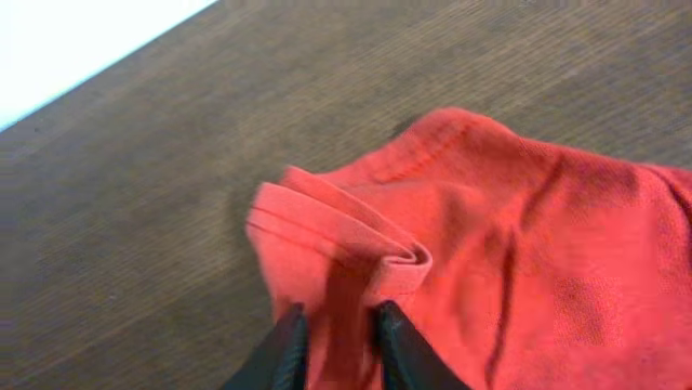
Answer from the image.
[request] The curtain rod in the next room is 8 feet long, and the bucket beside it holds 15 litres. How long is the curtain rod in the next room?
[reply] The curtain rod is 8 feet long.
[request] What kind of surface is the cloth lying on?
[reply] A brown, wood-like surface
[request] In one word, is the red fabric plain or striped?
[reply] Plain
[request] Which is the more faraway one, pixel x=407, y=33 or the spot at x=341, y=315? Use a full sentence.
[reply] Comparing pixel x=407, y=33 with the spot at x=341, y=315, the object at greater depth is pixel x=407, y=33.
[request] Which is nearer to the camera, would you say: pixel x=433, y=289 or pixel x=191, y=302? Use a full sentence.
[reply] Of the two, pixel x=433, y=289 and pixel x=191, y=302, the one nearest the camera is pixel x=433, y=289.
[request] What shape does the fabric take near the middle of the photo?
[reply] It is bunched up into a raised, uneven fold.
